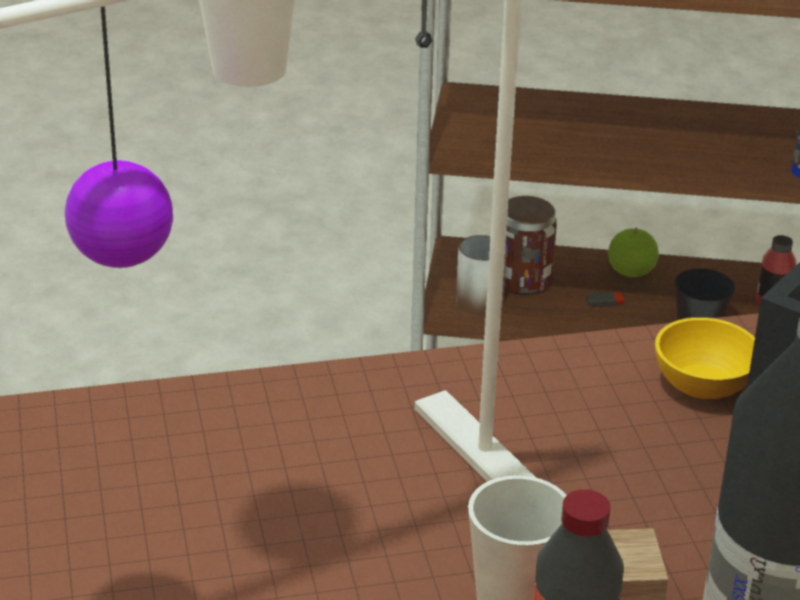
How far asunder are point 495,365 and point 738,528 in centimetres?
30.4

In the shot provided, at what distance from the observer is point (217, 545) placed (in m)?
1.30

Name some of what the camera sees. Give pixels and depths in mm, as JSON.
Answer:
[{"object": "ball", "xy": [119, 214], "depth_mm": 1061}, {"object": "cup", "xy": [513, 520], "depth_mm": 1247}]

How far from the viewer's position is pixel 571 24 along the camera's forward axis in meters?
4.11

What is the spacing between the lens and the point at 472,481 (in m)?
1.37

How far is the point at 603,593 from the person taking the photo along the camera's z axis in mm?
1111

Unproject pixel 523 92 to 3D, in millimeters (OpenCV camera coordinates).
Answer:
(183, -307, 2615)

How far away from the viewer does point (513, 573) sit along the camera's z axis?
1.19m

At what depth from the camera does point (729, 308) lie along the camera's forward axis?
103.83 inches

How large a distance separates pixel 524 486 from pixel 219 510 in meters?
0.25

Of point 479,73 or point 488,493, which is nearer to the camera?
point 488,493

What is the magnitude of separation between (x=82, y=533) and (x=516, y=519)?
1.068 ft

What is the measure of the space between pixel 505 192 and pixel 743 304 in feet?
4.80

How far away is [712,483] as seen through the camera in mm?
1377

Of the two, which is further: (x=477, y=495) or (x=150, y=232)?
(x=477, y=495)

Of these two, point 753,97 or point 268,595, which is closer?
point 268,595

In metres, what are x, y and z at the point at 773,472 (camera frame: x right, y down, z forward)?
(0.220, 0.102, 1.041)

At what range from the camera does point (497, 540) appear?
1179 mm
